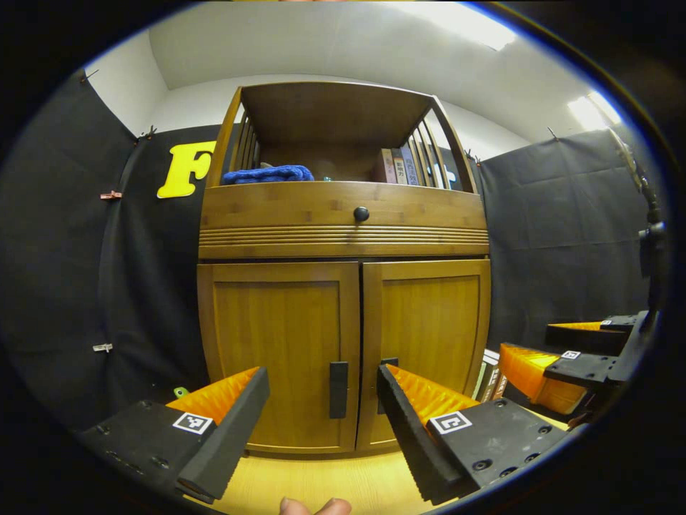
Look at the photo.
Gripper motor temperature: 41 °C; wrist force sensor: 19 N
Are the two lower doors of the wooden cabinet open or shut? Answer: Shut
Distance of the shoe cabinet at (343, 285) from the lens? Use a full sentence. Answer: By my estimate, the shoe cabinet at (343, 285) is 374 mm from the camera.
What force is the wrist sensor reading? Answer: 19 N
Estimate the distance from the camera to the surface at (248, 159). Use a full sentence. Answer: The distance from the camera to the surface at (248, 159) is 620 mm.
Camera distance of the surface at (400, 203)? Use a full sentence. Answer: The surface at (400, 203) is at a depth of 395 mm.
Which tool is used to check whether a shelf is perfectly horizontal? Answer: A spirit level
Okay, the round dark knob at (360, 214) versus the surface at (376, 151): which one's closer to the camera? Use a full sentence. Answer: Checking the round dark knob at (360, 214) against the surface at (376, 151), the one with less depth is the round dark knob at (360, 214).
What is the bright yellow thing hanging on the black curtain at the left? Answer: It is a large yellow letter F.
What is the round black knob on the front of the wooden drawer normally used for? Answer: Pulling the drawer open
